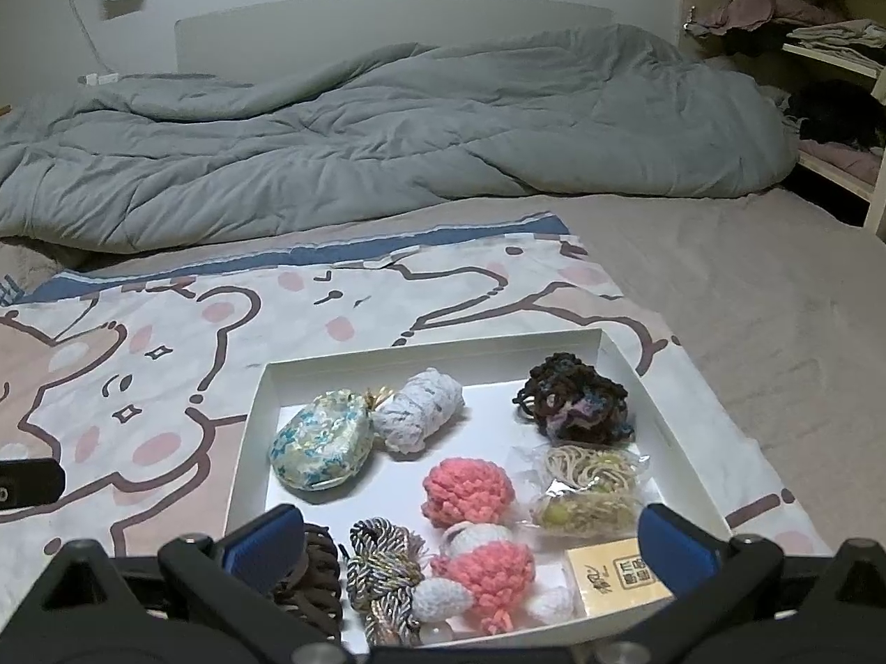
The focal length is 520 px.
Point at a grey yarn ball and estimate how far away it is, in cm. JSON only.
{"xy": [419, 419], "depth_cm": 40.5}
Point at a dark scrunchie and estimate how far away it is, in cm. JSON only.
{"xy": [571, 408], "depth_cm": 39.7}
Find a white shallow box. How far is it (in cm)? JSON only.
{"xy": [254, 425], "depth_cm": 39.5}
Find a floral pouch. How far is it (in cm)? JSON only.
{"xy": [321, 440], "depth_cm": 38.9}
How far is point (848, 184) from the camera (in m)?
0.857
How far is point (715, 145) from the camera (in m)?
0.930
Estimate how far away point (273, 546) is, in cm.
11.2
